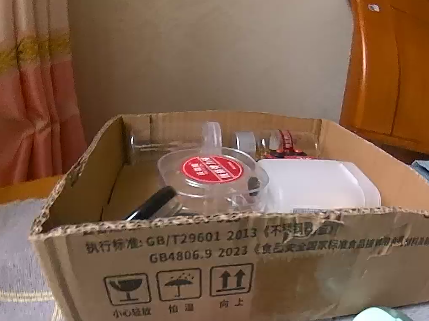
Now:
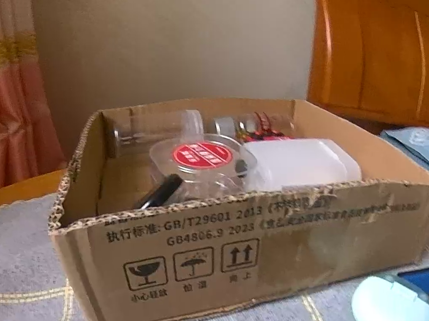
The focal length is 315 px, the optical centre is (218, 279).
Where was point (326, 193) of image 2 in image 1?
[332, 219]
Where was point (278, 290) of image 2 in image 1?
[274, 320]
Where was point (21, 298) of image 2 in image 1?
[14, 297]
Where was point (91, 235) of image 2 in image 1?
[69, 243]
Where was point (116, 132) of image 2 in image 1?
[132, 139]
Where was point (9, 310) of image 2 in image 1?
[0, 307]
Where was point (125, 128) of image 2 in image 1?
[144, 135]
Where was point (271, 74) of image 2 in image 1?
[305, 94]
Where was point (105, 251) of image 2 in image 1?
[84, 262]
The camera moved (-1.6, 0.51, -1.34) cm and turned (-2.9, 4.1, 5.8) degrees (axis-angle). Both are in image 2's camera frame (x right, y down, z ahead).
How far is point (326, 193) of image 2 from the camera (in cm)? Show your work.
Same point in image 1: (332, 219)
Lens distortion: too large to triangulate
Depth ≈ 14.8 cm
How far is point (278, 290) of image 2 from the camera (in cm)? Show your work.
Same point in image 1: (274, 320)
Lens distortion: small
Corrected for the turn = (274, 320) rotated by (2.9, -4.1, -5.8) degrees = (254, 299)
Shift in x = 254 - 278 = -24 px
Pixels from centre = 254 - 218 = 36 px
Depth = (focal length × move right - pixels from centre × move ahead) / shift = (315 × (-1.6) - 36 × (-1.34)) / (-24) = (-504 - (-48.24)) / (-24) = -455.76 / (-24) = 19.0 cm
